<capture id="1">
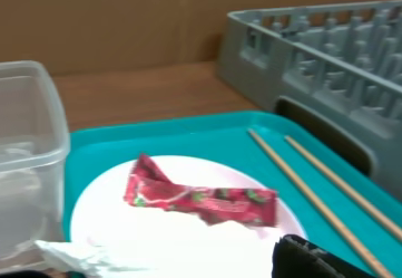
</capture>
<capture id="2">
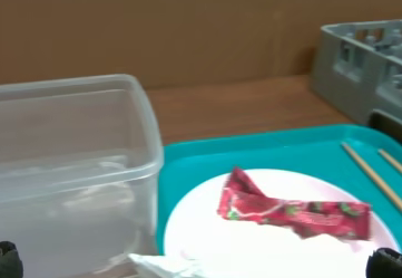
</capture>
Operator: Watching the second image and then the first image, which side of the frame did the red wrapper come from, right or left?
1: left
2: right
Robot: 2
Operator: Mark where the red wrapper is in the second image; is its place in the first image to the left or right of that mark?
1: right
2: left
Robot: 2
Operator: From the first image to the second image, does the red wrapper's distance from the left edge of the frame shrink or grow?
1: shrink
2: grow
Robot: 2
